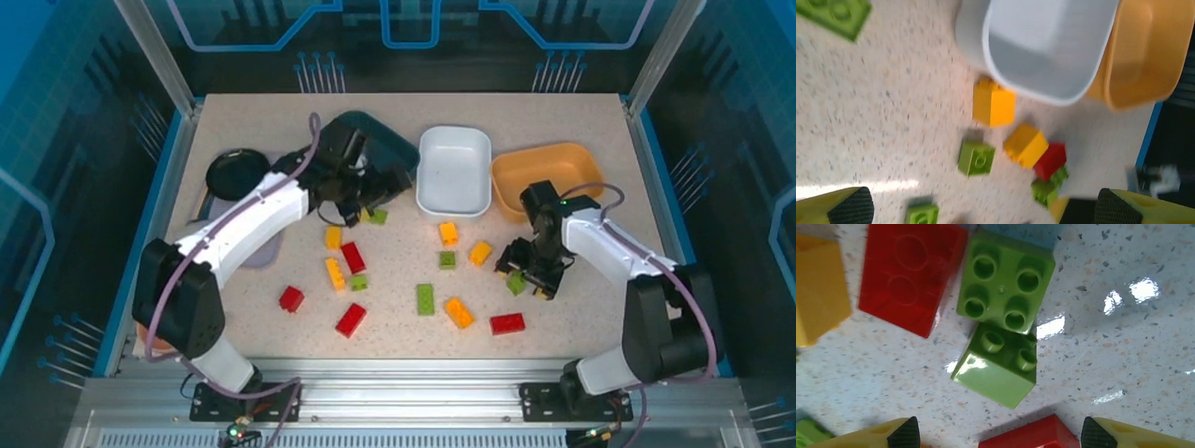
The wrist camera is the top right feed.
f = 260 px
How far would my fingertips travel in a straight line to get to the long green brick near (816, 1) in inches?

6.7 inches

How far is the yellow brick near (994, 102) from the end effector fingertips in inches?

6.6 inches

